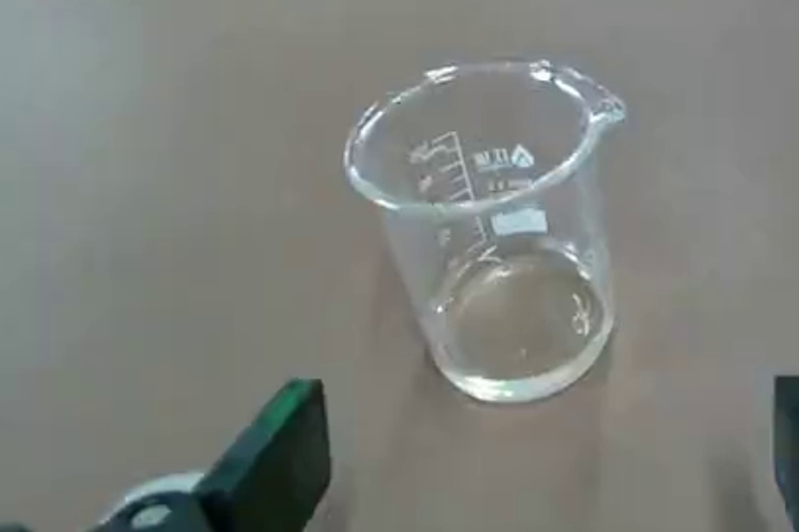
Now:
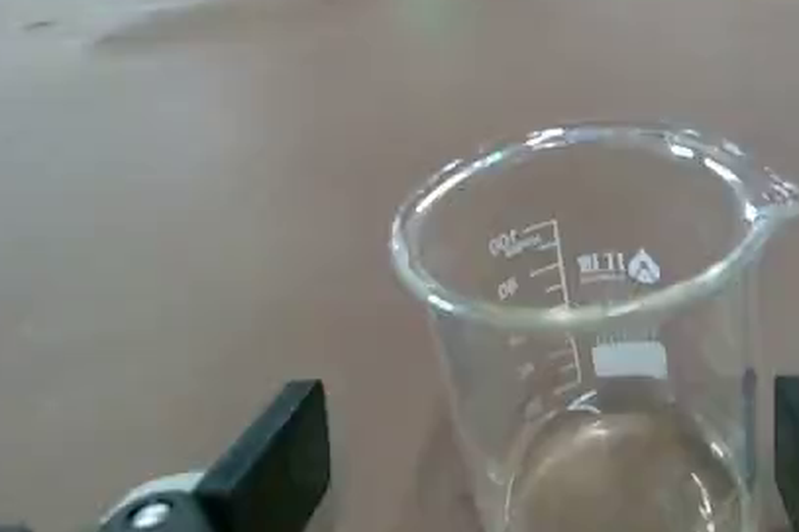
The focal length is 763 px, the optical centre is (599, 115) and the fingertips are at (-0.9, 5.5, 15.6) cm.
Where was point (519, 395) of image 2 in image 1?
[443, 255]
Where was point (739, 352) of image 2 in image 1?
[596, 206]
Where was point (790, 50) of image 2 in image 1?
out of view
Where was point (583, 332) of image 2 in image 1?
[485, 212]
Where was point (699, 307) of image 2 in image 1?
[563, 184]
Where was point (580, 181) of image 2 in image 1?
[469, 103]
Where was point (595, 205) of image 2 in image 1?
[483, 117]
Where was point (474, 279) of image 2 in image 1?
[404, 183]
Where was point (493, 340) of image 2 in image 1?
[426, 227]
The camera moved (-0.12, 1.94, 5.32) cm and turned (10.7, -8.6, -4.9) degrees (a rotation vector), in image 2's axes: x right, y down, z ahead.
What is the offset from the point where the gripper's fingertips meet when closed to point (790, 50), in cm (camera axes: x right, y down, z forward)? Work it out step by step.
Same point in image 1: out of view, so can't triangulate
Estimated depth ≈ 36.7 cm
Right of the camera = (x - centre x) · depth / focal length = (790 - 599) · 36.7 / 763 = 9.2 cm
Down from the camera = (y - centre y) · depth / focal length = (50 - 115) · 36.7 / 763 = -3.1 cm
From the fingertips = (right, down, depth) - fingertips = (9.2, -3.1, 36.7) - (-0.9, 5.5, 15.6) = (10.1, -8.6, 21.1) cm
Between the fingers? no
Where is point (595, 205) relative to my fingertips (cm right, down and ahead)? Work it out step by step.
Same point in image 1: (483, 117)
Lens distortion: small
Corrected for the turn = (483, 117) rotated by (-10.7, 8.6, 4.9) degrees = (592, 255)
Disparity in y = 255 - 205 = 50 px
Pixels from centre = 255 - 115 = 140 px
Depth = (focal length · move down - pixels from centre · move ahead) / disparity = (763 · 1.94 - 140 · 5.32) / 50 = (1480.22 - 744.8) / 50 = 735.42 / 50 = 14.7 cm
Right of the camera = (x - centre x) · depth / focal length = (595 - 599) · 14.7 / 763 = -0.1 cm
Down from the camera = (y - centre y) · depth / focal length = (205 - 115) · 14.7 / 763 = 1.7 cm
From the fingertips = (right, down, depth) - fingertips = (-0.1, 1.7, 14.7) - (-0.9, 5.5, 15.6) = (0.8, -3.8, -0.9) cm
Between the fingers? no
